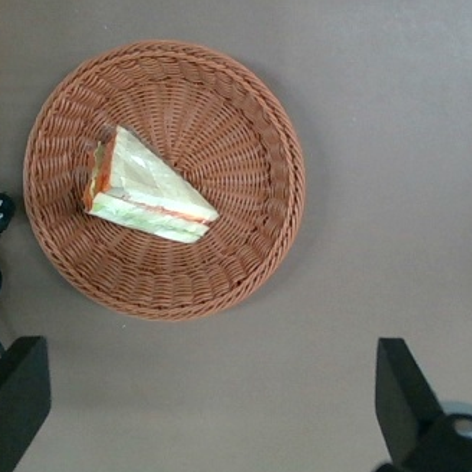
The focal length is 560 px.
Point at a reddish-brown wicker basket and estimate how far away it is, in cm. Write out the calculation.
Position in the image: (183, 95)
Edges: (25, 180), (304, 180)
Apparent size = 304 − 25 = 279 px
Real size ≈ 28.8 cm
Distance = focal length × real size ÷ apparent size = 560 × 28.8 ÷ 279 = 57.8 cm
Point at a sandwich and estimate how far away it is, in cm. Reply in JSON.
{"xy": [134, 189], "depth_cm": 51.7}
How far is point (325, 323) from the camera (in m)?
0.653
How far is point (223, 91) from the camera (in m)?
0.589
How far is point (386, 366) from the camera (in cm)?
13.4
